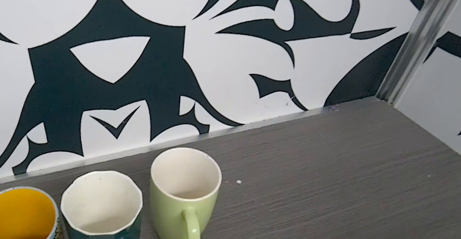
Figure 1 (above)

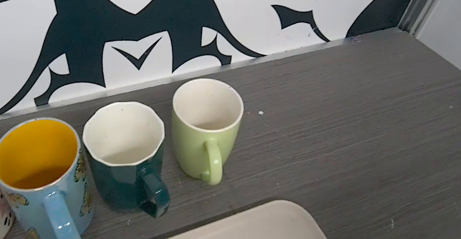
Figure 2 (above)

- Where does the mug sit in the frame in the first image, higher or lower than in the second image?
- Lower
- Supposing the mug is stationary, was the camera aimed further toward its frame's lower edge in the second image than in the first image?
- Yes
